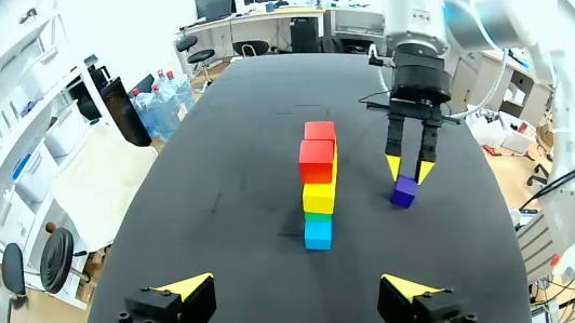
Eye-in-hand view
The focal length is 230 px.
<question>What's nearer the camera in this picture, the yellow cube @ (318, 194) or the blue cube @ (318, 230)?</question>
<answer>The yellow cube.</answer>
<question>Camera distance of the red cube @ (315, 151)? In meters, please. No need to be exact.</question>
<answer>0.20m.</answer>
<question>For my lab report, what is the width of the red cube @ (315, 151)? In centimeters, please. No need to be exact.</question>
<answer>3cm.</answer>
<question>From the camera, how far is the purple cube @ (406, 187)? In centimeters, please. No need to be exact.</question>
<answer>28cm.</answer>
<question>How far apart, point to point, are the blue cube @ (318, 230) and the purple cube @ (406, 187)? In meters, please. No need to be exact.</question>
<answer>0.14m.</answer>
